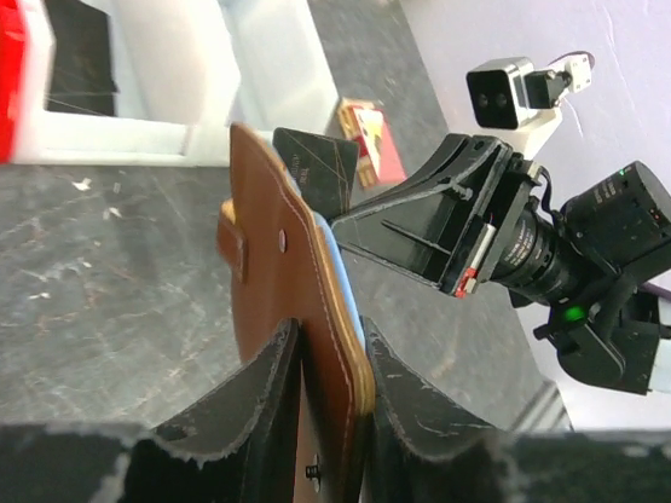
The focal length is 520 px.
### Which direction of camera yaw, right or left, would take the white bin near x=220, y=63 farther from the middle of the image? Format: JSON
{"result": "right"}

### To blur out the part of the white bin near x=220, y=63 for privacy, which half of the image should I blur, right or left? Format: JSON
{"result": "left"}

